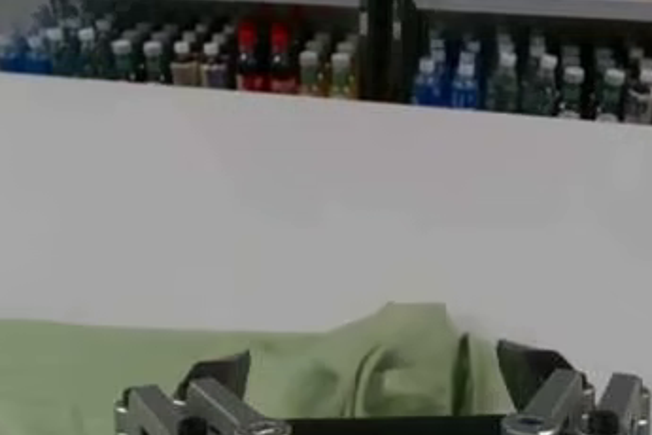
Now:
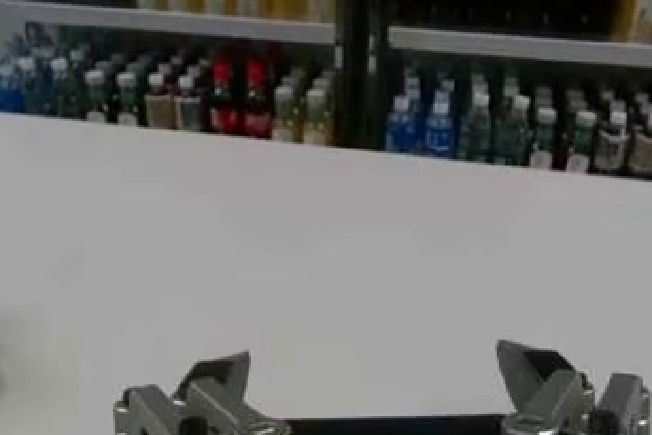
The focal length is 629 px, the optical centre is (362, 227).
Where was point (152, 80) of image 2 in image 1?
[177, 48]
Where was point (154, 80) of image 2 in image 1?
[179, 48]
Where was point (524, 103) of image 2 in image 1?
[551, 62]
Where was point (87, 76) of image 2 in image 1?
[114, 46]
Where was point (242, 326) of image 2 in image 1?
[284, 268]
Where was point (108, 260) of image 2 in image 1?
[152, 209]
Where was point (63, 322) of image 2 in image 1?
[113, 266]
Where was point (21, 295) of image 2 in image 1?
[72, 243]
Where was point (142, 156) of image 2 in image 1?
[178, 112]
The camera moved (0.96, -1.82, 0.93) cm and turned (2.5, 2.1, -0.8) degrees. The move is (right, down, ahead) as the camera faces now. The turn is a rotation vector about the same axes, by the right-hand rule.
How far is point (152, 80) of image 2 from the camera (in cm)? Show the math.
In image 1: (177, 48)
Lens distortion: small
Without the rotation = (177, 48) rotated by (-2.5, -2.1, 0.8) degrees = (156, 73)
Shift in y = 73 − 80 = -7 px, too small to triangulate
Depth by eye ≈ 136.6 cm
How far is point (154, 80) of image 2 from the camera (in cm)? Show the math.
In image 1: (179, 48)
Lens distortion: small
Without the rotation = (179, 48) rotated by (-2.5, -2.1, 0.8) degrees = (158, 73)
Shift in y = 73 − 80 = -7 px, too small to triangulate
Depth by eye ≈ 136.5 cm
